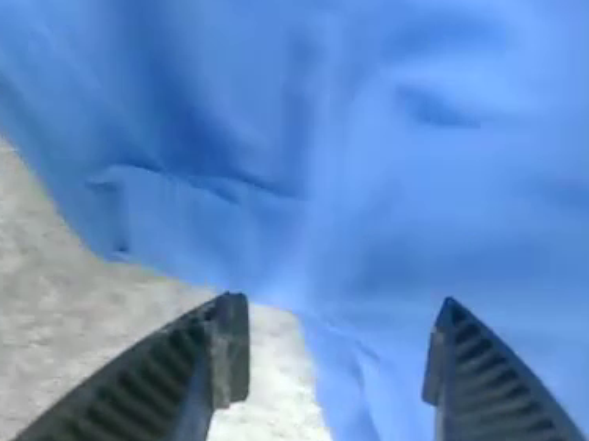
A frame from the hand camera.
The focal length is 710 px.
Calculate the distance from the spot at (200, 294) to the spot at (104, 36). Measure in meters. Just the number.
0.077

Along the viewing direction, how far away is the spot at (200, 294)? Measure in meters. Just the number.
0.205

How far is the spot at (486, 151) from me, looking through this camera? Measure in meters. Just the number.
0.181

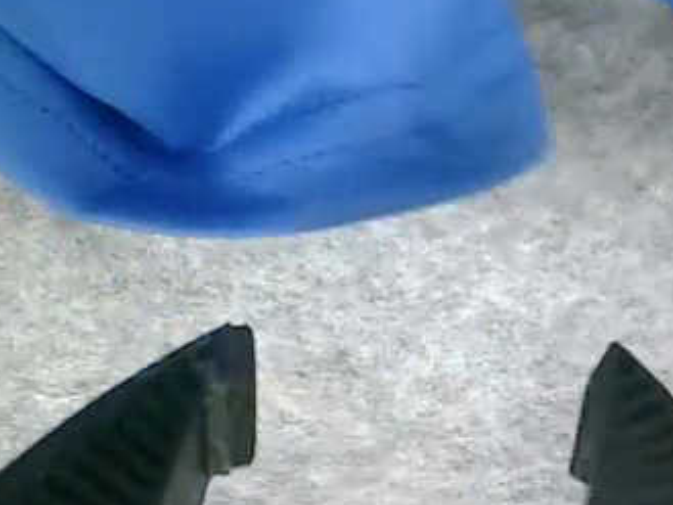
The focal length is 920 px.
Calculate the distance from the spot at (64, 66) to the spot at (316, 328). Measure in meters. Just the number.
0.078

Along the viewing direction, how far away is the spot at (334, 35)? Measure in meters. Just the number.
0.134

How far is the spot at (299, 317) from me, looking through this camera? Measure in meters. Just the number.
0.189

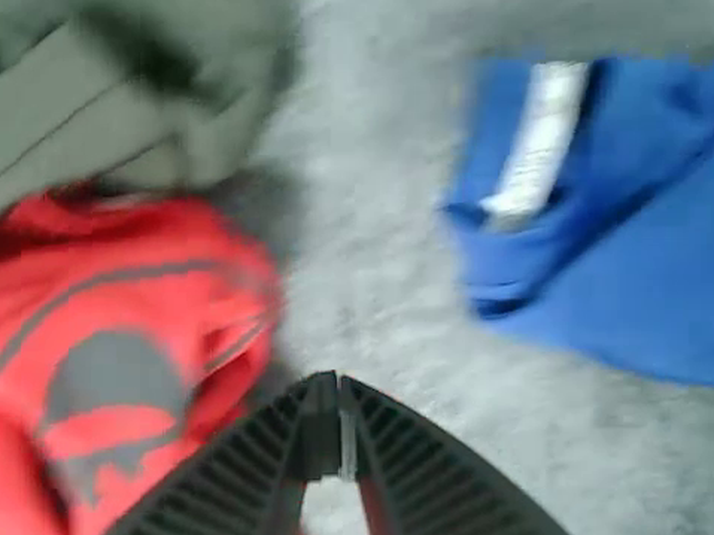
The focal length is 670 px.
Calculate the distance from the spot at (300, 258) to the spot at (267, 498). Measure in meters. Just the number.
0.138

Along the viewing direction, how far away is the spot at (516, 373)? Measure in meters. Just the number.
0.232

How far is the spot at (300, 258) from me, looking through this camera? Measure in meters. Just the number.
0.229

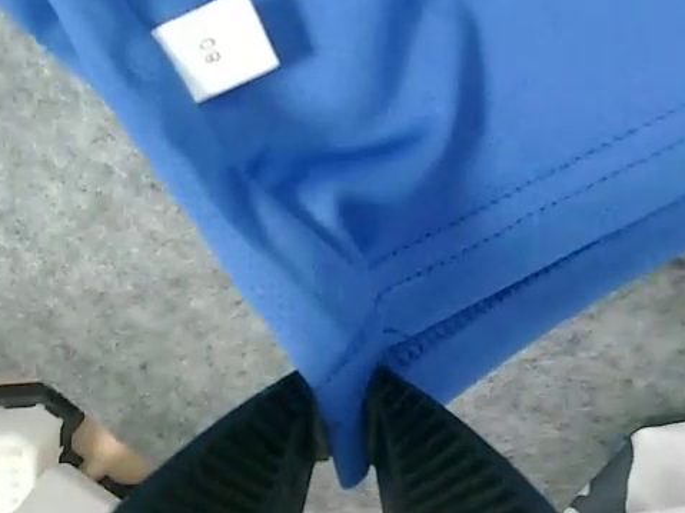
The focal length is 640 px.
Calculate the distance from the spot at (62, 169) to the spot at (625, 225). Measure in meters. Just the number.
0.141

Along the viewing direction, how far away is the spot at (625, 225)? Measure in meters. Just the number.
0.136

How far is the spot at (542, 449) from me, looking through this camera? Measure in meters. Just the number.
0.193

